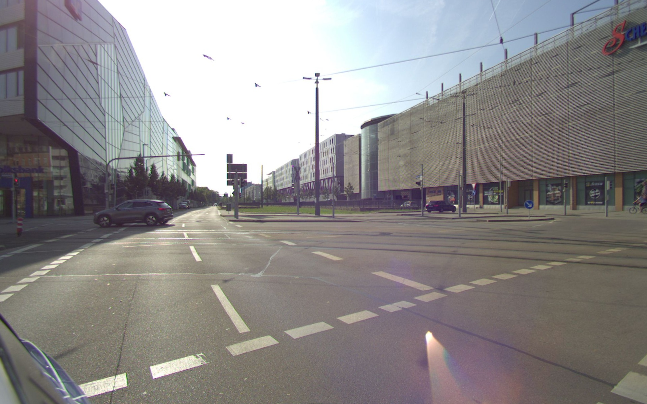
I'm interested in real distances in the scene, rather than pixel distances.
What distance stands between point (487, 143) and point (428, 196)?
62.7 ft

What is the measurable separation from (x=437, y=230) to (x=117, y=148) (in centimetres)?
4657

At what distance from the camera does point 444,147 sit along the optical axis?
2680 inches

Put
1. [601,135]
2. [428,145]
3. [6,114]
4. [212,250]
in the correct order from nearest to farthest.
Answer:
[212,250] < [6,114] < [601,135] < [428,145]

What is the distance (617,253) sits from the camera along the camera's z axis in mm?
8355

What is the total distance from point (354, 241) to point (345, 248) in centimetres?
205

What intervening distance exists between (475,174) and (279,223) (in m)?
48.6

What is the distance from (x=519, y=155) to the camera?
5158cm

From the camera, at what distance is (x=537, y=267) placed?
6.65 meters

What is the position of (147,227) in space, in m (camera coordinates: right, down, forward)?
(-9.95, 1.52, 19.54)

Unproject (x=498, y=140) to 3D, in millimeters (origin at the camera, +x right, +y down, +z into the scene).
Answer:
(29477, -9631, 55085)

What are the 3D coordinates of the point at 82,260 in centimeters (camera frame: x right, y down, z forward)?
(-591, 144, 843)

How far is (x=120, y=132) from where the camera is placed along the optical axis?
1903 inches

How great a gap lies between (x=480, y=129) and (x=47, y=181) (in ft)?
207

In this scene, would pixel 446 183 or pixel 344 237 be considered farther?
pixel 446 183

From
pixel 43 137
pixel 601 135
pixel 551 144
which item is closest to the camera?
pixel 43 137

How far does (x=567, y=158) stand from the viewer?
44.4 m

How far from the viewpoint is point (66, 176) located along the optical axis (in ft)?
120

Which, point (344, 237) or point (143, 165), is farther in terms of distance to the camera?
point (143, 165)

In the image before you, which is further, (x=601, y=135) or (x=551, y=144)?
(x=551, y=144)

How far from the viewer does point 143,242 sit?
12.0 m

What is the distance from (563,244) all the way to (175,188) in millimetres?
66591

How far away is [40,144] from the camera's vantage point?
35524mm
